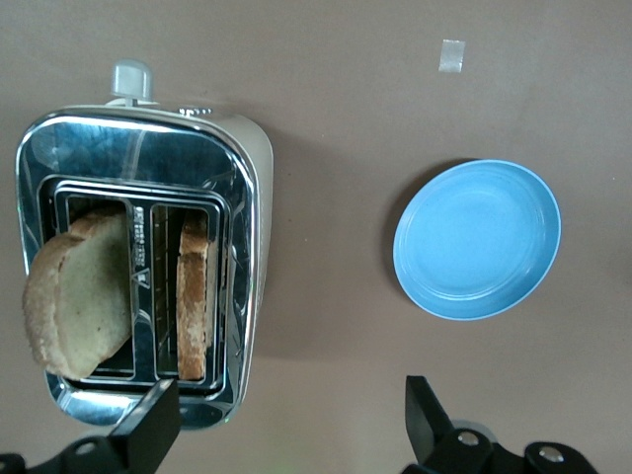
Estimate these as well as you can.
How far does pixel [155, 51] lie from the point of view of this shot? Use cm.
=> Roughly 37.5 cm
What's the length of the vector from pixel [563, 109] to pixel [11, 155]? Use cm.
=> Roughly 59.5 cm
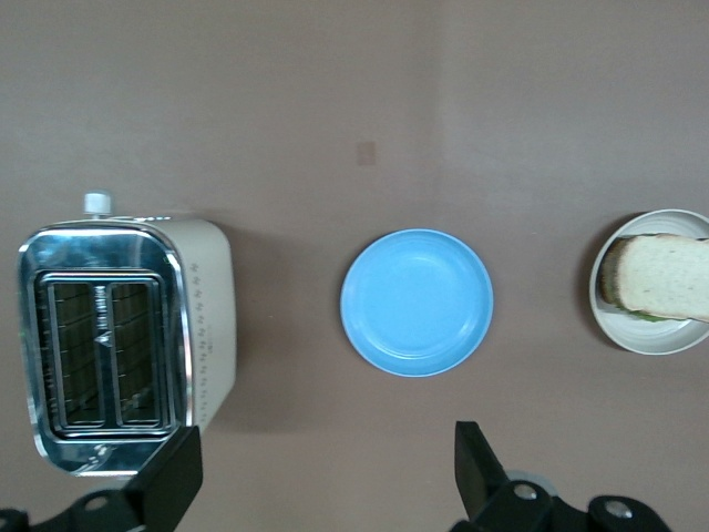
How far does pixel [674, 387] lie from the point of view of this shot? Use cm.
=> Roughly 61.7 cm
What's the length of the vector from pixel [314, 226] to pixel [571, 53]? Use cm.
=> Roughly 39.8 cm
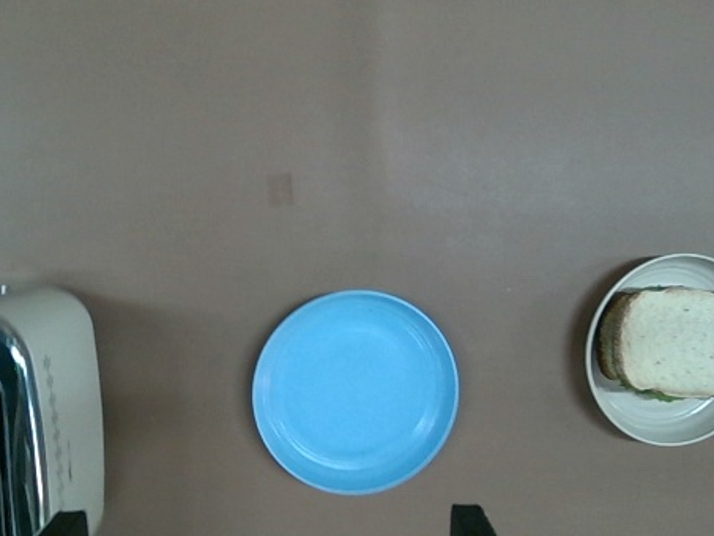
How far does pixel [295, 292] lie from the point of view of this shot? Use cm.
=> Roughly 58.8 cm
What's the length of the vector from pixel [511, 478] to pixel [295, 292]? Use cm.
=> Roughly 29.9 cm
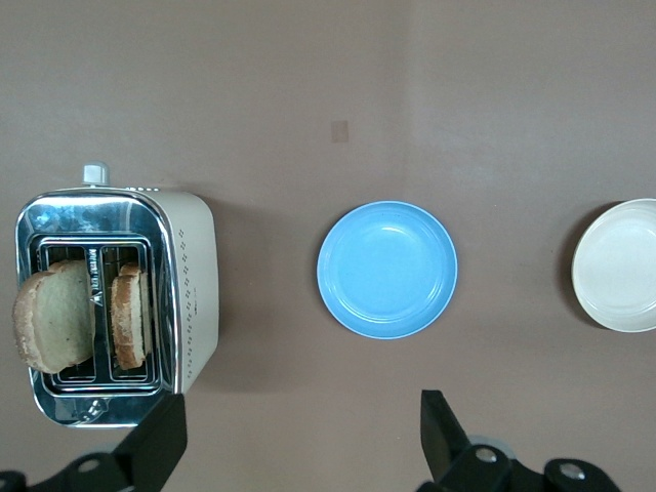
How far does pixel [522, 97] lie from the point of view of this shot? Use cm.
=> Roughly 55.6 cm
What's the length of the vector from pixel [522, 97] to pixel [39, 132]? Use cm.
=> Roughly 67.2 cm
